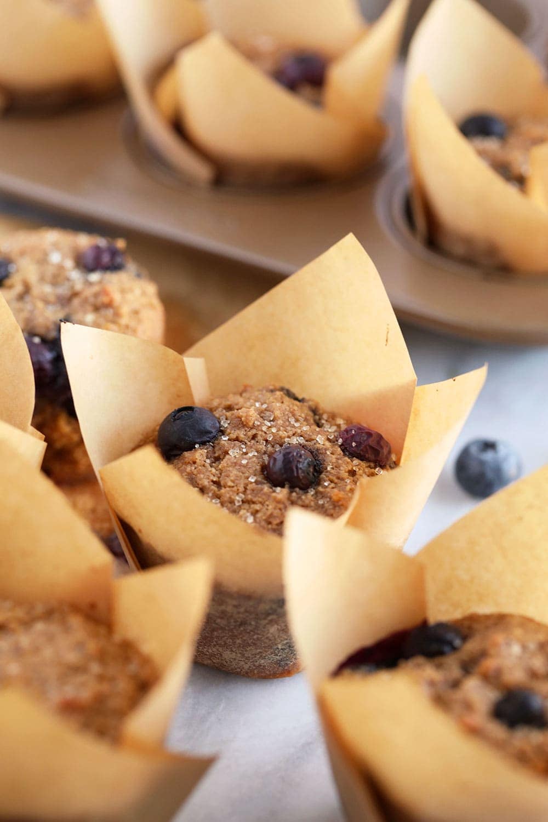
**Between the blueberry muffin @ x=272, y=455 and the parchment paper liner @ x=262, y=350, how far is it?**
3.7cm

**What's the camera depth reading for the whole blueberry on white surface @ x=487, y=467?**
38.6cm

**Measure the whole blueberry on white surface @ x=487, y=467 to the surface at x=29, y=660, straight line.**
16.2cm

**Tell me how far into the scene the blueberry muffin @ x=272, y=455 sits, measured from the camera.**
31.2cm

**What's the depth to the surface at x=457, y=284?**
42.9cm

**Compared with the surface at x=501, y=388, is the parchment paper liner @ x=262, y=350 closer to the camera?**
Yes

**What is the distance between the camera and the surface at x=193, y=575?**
25.3cm

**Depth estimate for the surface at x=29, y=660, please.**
26.6cm

